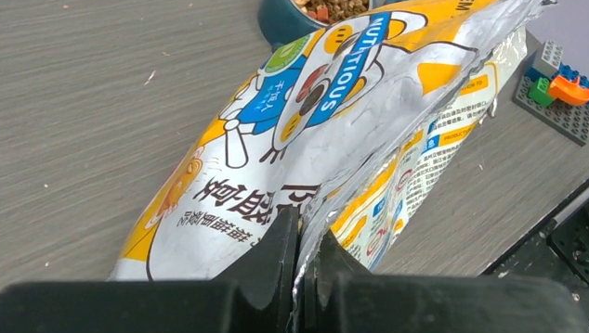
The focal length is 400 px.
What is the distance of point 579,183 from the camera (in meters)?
0.556

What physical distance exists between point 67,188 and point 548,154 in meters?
0.610

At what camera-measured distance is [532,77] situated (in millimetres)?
632

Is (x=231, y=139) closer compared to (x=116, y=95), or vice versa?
(x=231, y=139)

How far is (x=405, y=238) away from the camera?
0.429 metres

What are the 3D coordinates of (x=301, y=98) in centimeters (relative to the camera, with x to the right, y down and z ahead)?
(0.4, -4.1, 24.4)

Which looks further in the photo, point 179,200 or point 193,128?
point 193,128

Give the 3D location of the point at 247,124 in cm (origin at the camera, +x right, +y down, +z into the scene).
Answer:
(-3.0, -2.7, 26.1)

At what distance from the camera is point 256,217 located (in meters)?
0.216

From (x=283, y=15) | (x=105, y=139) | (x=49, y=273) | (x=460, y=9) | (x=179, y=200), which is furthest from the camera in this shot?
(x=283, y=15)

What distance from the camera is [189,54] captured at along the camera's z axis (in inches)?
19.07

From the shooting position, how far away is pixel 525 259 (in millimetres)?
458

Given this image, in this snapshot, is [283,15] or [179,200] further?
[283,15]

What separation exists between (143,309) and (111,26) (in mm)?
517

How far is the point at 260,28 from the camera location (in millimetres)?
541

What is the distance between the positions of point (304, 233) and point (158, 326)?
0.279 ft

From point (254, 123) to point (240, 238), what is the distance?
0.080 m

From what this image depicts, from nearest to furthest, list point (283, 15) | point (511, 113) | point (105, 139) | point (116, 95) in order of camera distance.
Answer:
point (105, 139) → point (116, 95) → point (283, 15) → point (511, 113)

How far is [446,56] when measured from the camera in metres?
0.182

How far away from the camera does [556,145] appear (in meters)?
0.586

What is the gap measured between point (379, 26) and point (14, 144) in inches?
13.40

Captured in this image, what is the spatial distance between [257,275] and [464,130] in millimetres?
234

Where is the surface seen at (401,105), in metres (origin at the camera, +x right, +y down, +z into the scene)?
(0.047, -0.027, 0.176)
